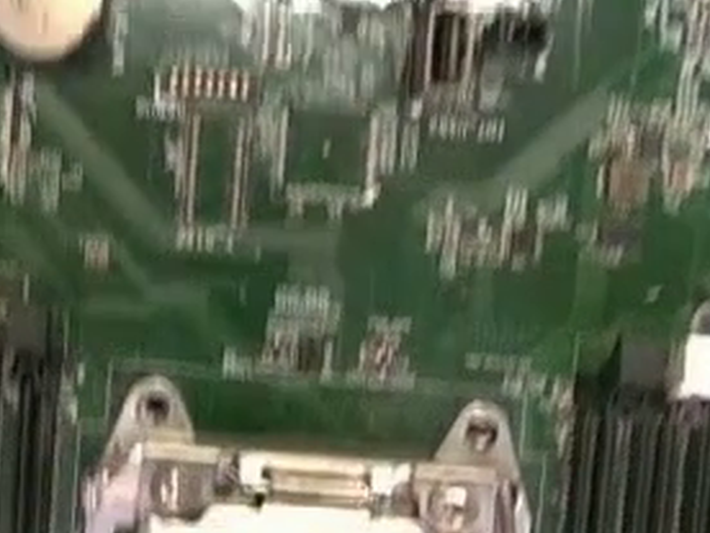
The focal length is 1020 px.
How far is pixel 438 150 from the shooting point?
0.592 feet

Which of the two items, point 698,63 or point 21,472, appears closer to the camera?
point 21,472

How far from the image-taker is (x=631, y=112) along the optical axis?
185 millimetres

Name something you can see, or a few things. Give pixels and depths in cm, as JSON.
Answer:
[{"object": "green motherboard", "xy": [250, 215], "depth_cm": 17.6}]

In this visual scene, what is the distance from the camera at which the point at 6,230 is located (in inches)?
6.67

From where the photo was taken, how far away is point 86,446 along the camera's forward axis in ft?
0.555

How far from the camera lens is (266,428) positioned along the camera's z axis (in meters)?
0.174

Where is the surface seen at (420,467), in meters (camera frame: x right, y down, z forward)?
(0.011, 0.034, 0.174)

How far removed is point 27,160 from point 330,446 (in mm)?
71

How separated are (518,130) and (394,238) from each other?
0.028 metres

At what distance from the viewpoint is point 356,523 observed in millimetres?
170

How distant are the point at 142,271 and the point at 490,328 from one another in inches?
2.39

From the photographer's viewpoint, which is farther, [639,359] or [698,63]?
[698,63]

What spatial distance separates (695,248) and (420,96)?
5.5cm

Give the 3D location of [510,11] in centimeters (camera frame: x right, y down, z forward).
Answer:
(2.6, -4.3, 18.2)

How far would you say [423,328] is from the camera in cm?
17.9

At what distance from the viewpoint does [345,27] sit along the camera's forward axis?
0.179 metres
